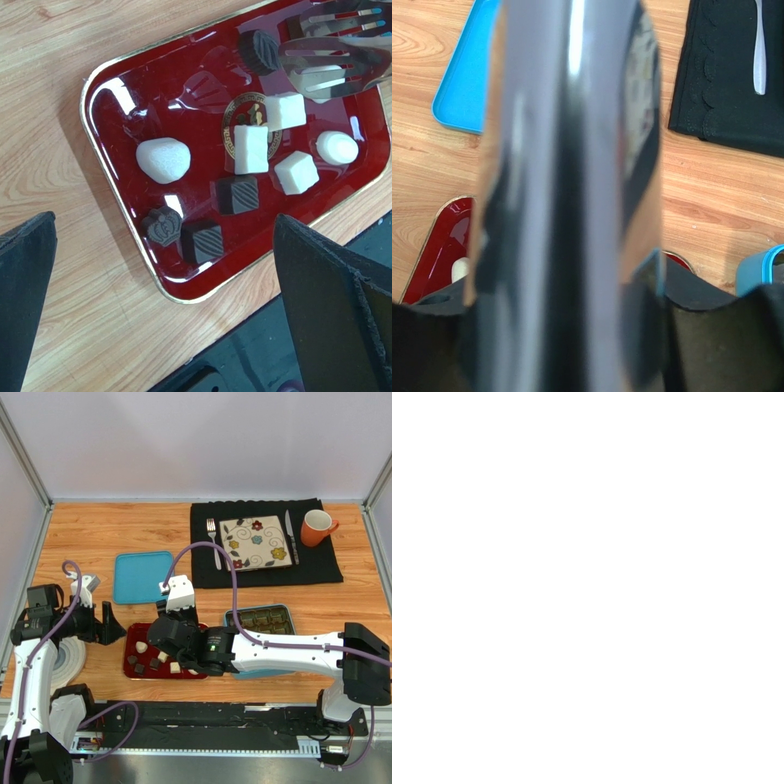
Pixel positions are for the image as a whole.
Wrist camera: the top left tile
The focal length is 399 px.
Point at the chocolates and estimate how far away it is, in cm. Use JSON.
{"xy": [251, 148], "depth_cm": 28.3}
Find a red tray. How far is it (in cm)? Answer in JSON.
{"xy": [155, 99], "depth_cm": 26.4}
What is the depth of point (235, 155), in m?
0.292
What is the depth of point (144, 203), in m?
0.266
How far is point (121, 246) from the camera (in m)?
0.265
